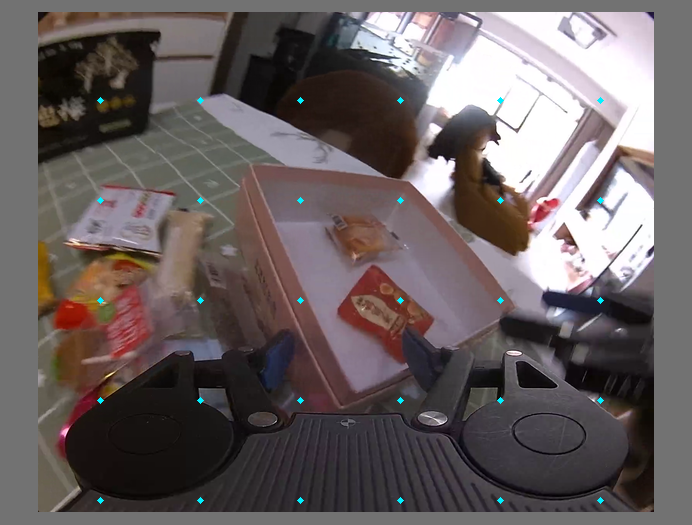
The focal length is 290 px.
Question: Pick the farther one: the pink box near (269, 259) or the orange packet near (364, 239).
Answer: The orange packet.

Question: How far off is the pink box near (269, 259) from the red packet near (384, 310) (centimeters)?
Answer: Approximately 10.7 cm.

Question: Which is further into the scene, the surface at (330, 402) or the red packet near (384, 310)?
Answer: The red packet near (384, 310).

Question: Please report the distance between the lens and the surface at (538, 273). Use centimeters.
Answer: Approximately 266.7 cm.

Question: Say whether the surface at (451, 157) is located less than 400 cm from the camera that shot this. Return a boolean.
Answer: True

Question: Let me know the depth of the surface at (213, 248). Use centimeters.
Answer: Approximately 22.5 cm.

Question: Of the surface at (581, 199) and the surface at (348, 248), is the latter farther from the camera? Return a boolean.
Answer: False

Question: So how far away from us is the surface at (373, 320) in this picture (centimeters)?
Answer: Approximately 22.3 cm.

